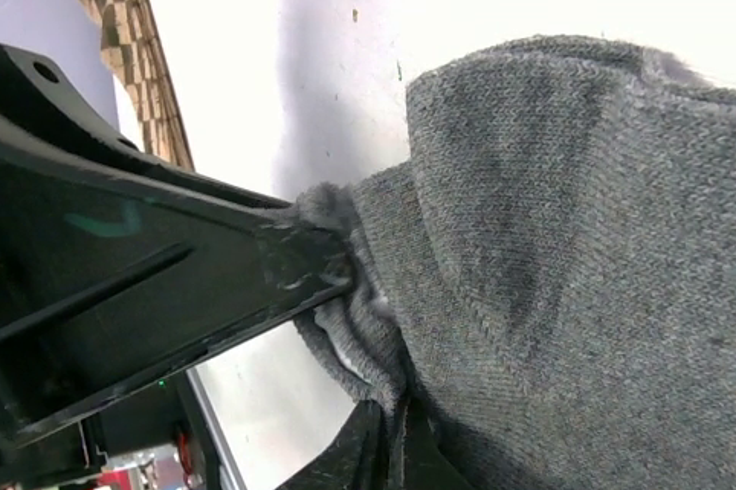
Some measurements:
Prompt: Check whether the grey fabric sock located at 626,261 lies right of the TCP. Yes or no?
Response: yes

